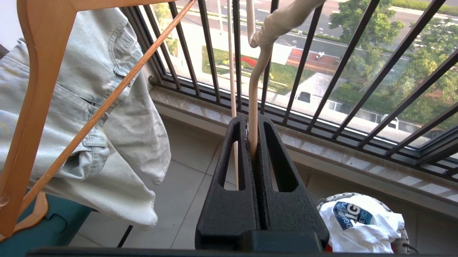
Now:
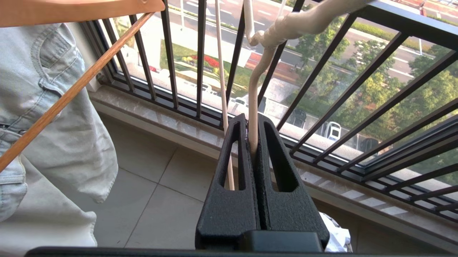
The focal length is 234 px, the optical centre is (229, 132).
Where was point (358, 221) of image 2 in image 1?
[416, 210]
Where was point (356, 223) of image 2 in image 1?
[414, 213]
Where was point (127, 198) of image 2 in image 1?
[179, 186]
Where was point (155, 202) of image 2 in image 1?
[203, 190]
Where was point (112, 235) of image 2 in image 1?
[168, 218]
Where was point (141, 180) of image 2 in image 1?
[191, 170]
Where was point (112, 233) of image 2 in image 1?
[168, 217]
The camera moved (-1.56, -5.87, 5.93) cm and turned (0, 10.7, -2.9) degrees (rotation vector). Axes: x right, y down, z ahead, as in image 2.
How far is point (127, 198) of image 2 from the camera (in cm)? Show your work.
Same point in image 1: (179, 186)
Lens distortion: small
Corrected for the turn = (179, 186) rotated by (0, -10.7, 2.9) degrees = (128, 185)
Disparity in y = 185 - 198 = -13 px
Pixels from centre = 185 - 132 = 53 px
Depth = (focal length * move down - pixels from centre * move ahead) / disparity = (234 * (-5.87) - 53 * 5.93) / (-13) = (-1373.58 - 314.29) / (-13) = -1687.87 / (-13) = 129.8 cm
